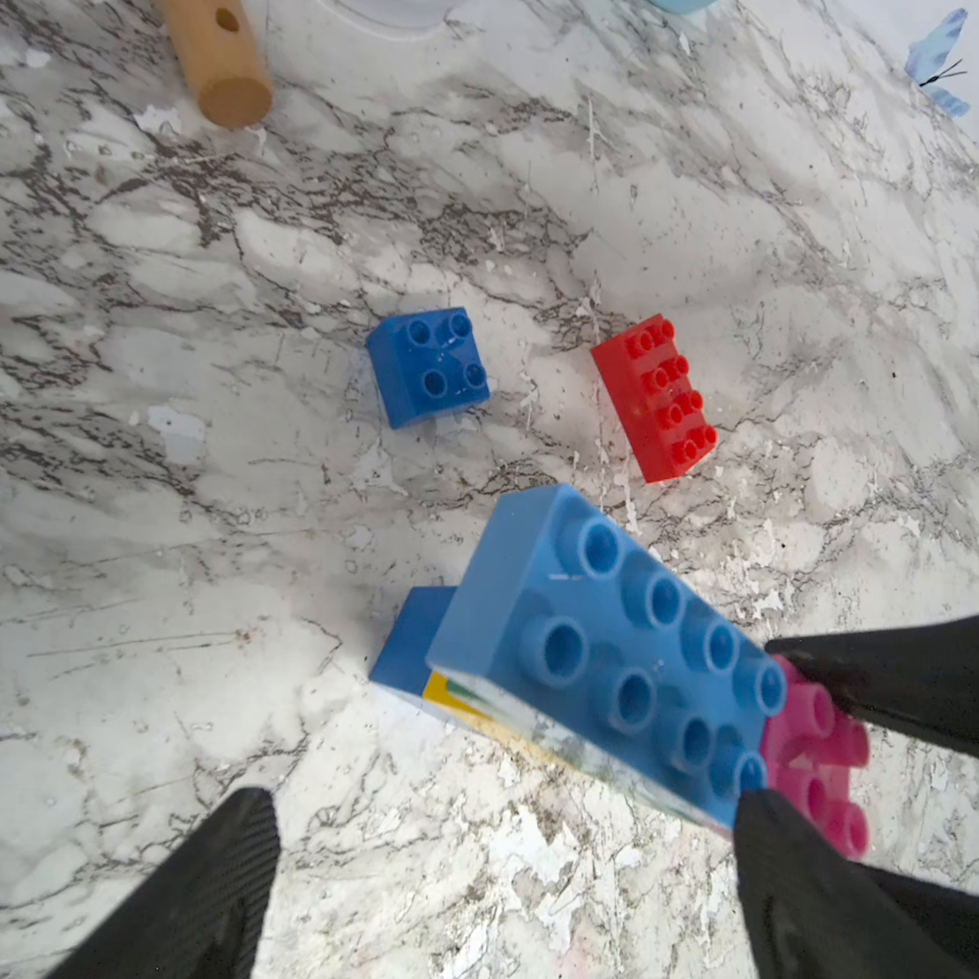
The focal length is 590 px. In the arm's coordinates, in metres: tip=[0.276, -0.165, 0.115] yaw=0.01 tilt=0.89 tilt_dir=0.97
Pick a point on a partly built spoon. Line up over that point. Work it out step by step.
Partly built spoon: at (608, 644)
Where the gripper would land: (304, 724)
Gap right in the picture ~ 0.007 m
Gap up in the picture ~ 0.025 m
Picture right, in the arm's axes = (cos(yaw), sin(yaw)) = (cos(0.01), sin(0.01)) = (1.000, 0.010)
Picture up, in the arm's axes = (-sin(yaw), cos(yaw)) = (-0.010, 1.000)
Move = gap right * picture right + gap up * picture up = 0.007 * (1.000, 0.010) + 0.025 * (-0.010, 1.000) = (0.007, 0.025) m
Target = tip + move = (0.276, -0.165) + (0.007, 0.025) = (0.283, -0.140) m
Distance to move = sqrt(0.007**2 + 0.025**2) = 0.026 m
Lined up to begin with (within 0.02 m)? 0.026 >= 0.02, so no
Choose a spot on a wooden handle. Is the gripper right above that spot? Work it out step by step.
Wooden handle: at (207, 37)
Where the gripper would land: (304, 724)
Gap right in the picture ~ -0.048 m
Gap up in the picture ~ 0.176 m
Picture right, in the arm's axes = (cos(yaw), sin(yaw)) = (cos(0.01), sin(0.01)) = (1.000, 0.010)
Picture up, in the arm's axes = (-sin(yaw), cos(yaw)) = (-0.010, 1.000)
Move = gap right * picture right + gap up * picture up = -0.048 * (1.000, 0.010) + 0.176 * (-0.010, 1.000) = (-0.050, 0.176) m
Target = tip + move = (0.276, -0.165) + (-0.050, 0.176) = (0.226, 0.011) m
Distance to move = sqrt((-0.050)**2 + 0.176**2) = 0.183 m
Lined up (within 0.02 m)? 0.183 >= 0.02, so no
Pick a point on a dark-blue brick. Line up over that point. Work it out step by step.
Dark-blue brick: at (429, 366)
Where the gripper would land: (304, 724)
Gap right in the picture ~ 0.028 m
Gap up in the picture ~ 0.106 m
Picture right, in the arm's axes = (cos(yaw), sin(yaw)) = (cos(0.01), sin(0.01)) = (1.000, 0.010)
Picture up, in the arm's axes = (-sin(yaw), cos(yaw)) = (-0.010, 1.000)
Move = gap right * picture right + gap up * picture up = 0.028 * (1.000, 0.010) + 0.106 * (-0.010, 1.000) = (0.027, 0.106) m
Target = tip + move = (0.276, -0.165) + (0.027, 0.106) = (0.303, -0.059) m
Distance to move = sqrt(0.027**2 + 0.106**2) = 0.109 m
Lined up to begin with (within 0.02 m)? 0.109 >= 0.02, so no
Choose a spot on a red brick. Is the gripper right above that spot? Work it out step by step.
Red brick: at (655, 398)
Where the gripper would land: (304, 724)
Gap right in the picture ~ 0.138 m
Gap up in the picture ~ 0.117 m
Picture right, in the arm's axes = (cos(yaw), sin(yaw)) = (cos(0.01), sin(0.01)) = (1.000, 0.010)
Picture up, in the arm's axes = (-sin(yaw), cos(yaw)) = (-0.010, 1.000)
Move = gap right * picture right + gap up * picture up = 0.138 * (1.000, 0.010) + 0.117 * (-0.010, 1.000) = (0.137, 0.118) m
Target = tip + move = (0.276, -0.165) + (0.137, 0.118) = (0.413, -0.047) m
Distance to move = sqrt(0.137**2 + 0.118**2) = 0.181 m
Lined up (within 0.02 m)? 0.181 >= 0.02, so no
